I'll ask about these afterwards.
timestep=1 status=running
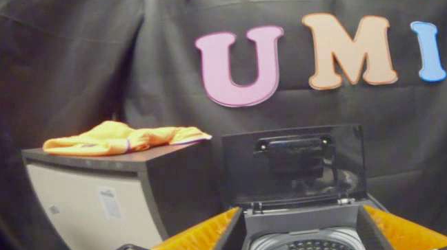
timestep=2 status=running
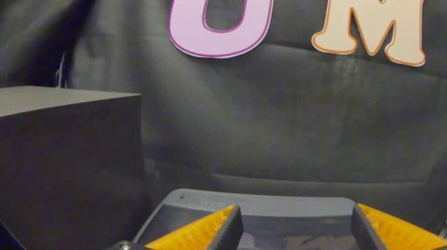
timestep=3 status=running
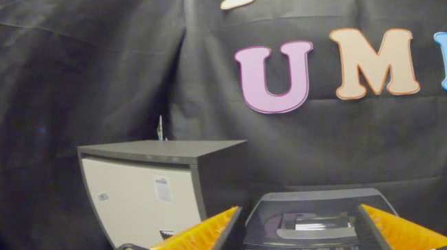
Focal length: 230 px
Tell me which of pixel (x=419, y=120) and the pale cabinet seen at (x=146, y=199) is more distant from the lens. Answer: Pixel (x=419, y=120).
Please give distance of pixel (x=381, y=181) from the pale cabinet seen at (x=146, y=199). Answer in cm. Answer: ~64.7 cm.
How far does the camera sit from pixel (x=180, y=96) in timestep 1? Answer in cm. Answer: ~83.6 cm.
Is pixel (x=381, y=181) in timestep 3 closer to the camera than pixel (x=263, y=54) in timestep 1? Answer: Yes.
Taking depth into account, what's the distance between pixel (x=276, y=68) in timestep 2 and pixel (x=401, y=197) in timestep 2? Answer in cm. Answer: ~46.7 cm.
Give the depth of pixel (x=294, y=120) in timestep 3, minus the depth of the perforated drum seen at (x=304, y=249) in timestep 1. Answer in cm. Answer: 20.1 cm.
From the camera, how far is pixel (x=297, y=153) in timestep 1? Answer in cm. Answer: ~52.8 cm.
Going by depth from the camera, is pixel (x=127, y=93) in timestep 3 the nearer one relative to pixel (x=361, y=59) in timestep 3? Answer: No.
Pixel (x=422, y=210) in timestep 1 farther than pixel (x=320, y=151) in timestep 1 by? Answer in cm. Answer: ~13.1 cm.
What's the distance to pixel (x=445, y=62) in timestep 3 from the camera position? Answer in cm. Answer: ~45.0 cm.
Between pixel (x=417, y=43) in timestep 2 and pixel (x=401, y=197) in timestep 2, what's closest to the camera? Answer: Pixel (x=417, y=43) in timestep 2.
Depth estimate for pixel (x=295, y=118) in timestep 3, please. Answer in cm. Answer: ~65.6 cm.
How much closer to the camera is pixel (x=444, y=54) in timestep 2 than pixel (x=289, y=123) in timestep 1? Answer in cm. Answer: 44.6 cm.
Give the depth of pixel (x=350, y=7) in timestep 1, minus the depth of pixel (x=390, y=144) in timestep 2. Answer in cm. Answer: 29.1 cm.
